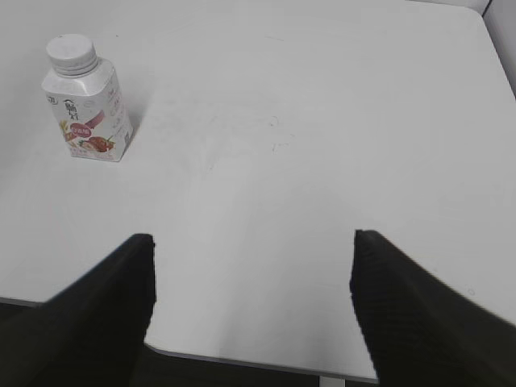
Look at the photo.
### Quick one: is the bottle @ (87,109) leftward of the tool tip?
yes

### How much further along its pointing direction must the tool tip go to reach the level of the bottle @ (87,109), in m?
0.272 m

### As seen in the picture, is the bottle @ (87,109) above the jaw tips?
yes

